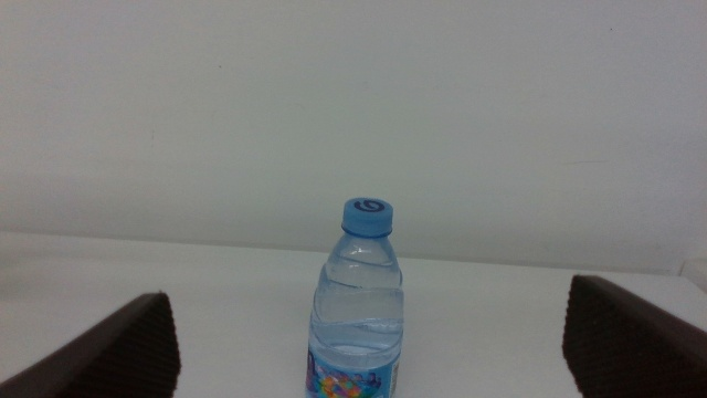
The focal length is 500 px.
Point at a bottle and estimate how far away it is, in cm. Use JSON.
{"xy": [357, 307], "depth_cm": 35.0}
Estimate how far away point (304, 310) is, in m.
0.509
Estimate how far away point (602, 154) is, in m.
0.631
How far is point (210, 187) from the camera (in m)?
0.642
